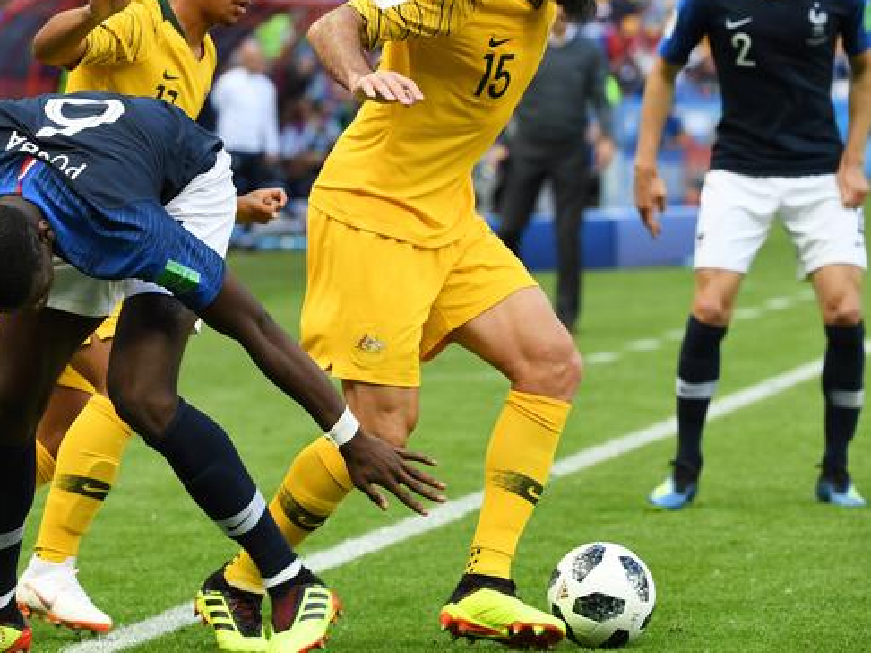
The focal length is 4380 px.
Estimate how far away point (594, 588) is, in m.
11.602
